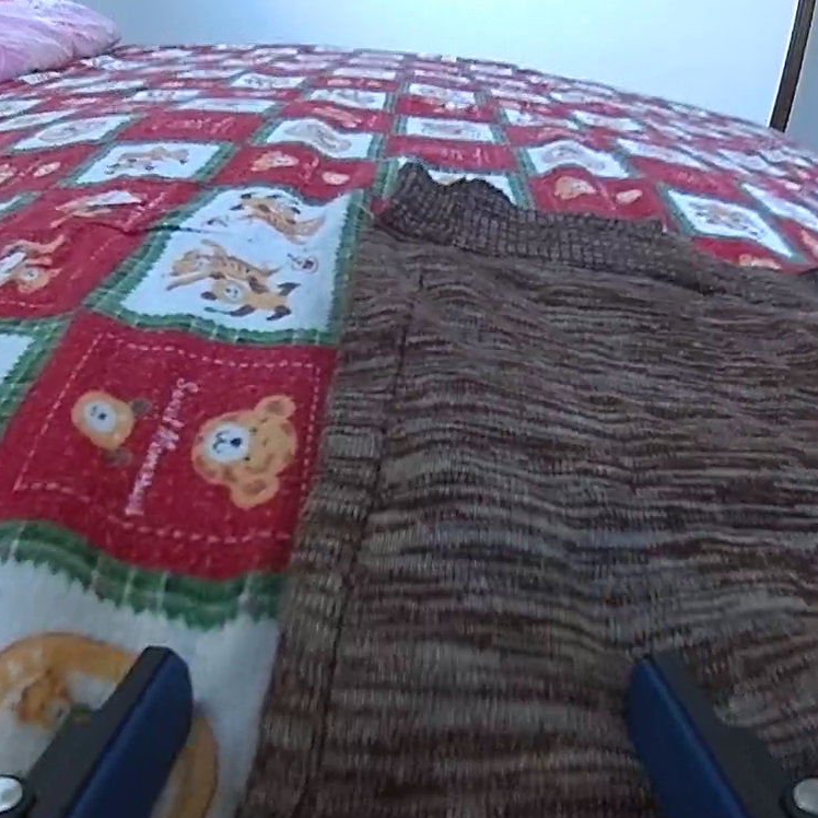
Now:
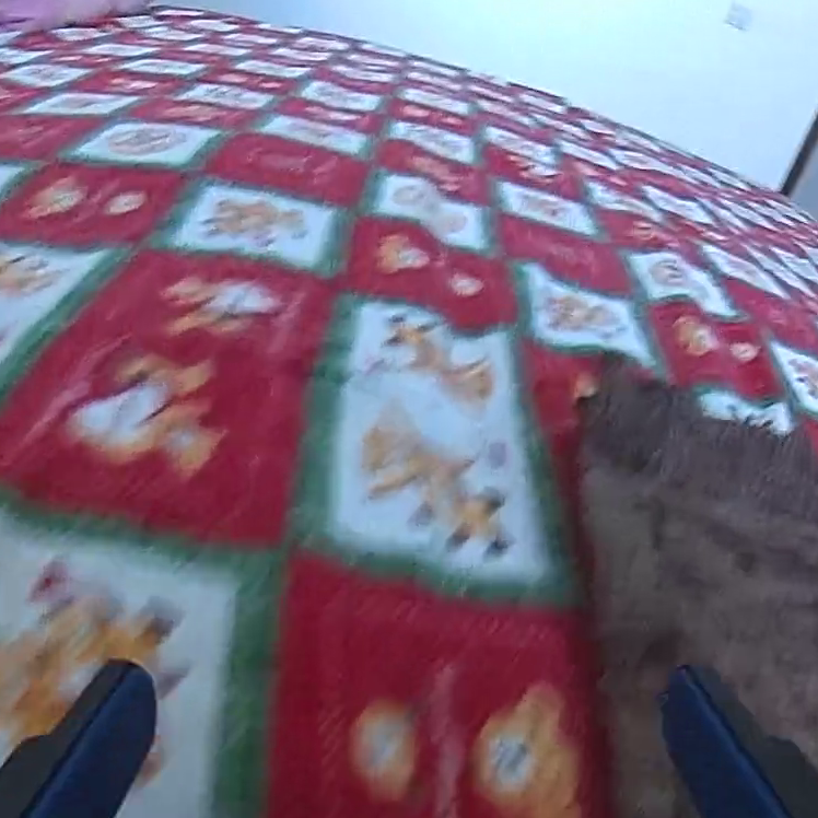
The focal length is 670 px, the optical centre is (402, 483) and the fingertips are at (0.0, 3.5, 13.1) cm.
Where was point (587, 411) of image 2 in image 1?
[383, 211]
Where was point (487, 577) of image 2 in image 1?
[260, 330]
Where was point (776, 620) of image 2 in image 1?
[571, 333]
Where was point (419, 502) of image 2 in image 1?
[210, 288]
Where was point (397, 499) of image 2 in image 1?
[190, 287]
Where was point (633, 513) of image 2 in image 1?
[407, 267]
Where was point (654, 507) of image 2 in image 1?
[430, 260]
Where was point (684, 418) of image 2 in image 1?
[487, 205]
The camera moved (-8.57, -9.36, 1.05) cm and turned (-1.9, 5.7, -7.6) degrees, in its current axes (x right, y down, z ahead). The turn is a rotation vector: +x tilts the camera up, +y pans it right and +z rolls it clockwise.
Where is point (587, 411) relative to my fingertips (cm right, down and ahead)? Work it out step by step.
Same point in image 1: (383, 211)
Lens distortion: small
With the camera's turn undone = (383, 211) rotated by (1.9, -5.7, 7.6) degrees = (354, 179)
Parallax in x = 354 - 587 = -233 px
Pixels from centre = 354 - 402 = -48 px
Depth = (focal length * move right - pixels from centre * move ahead) / parallax = (670 * (-8.57) - (-48) * 1.05) / (-233) = (-5741.9 - (-50.4)) / (-233) = -5691.5 / (-233) = 24.4 cm
Right of the camera: about 6.9 cm
Down from the camera: about -2.7 cm
Offset = (right, down, depth) - fingertips = (6.9, -2.7, 24.4) - (0.0, 3.5, 13.1) = (6.9, -6.2, 11.3) cm
Between the fingers? no
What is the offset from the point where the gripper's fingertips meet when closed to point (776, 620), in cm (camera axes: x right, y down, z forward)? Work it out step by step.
Same point in image 1: (571, 333)
Lens distortion: too large to triangulate
Depth: about 19.5 cm
Right of the camera: about 12.5 cm
Down from the camera: about 4.6 cm
Offset = (right, down, depth) - fingertips = (12.5, 4.6, 19.5) - (0.0, 3.5, 13.1) = (12.5, 1.1, 6.4) cm
Between the fingers? no
